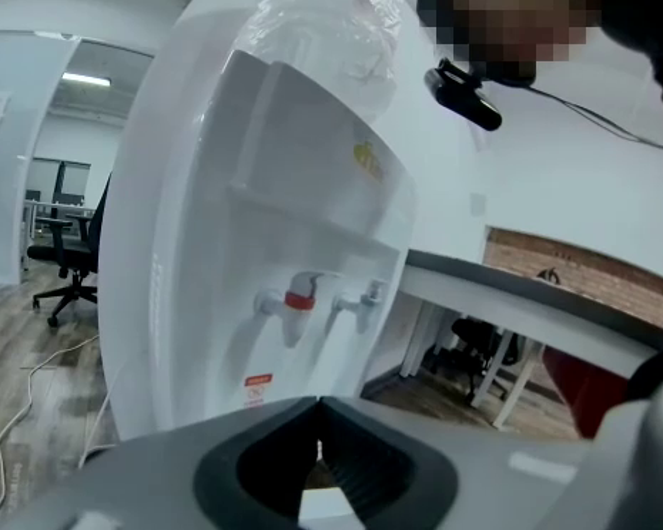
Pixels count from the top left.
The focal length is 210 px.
point (495, 362) distance from the red tap near (297, 298) (cm): 158
point (201, 294) → point (227, 218) length (cm): 5
depth order the red tap near (297, 298) vs point (227, 218) - farther: red tap near (297, 298)
point (198, 245) observed depth (cm): 12
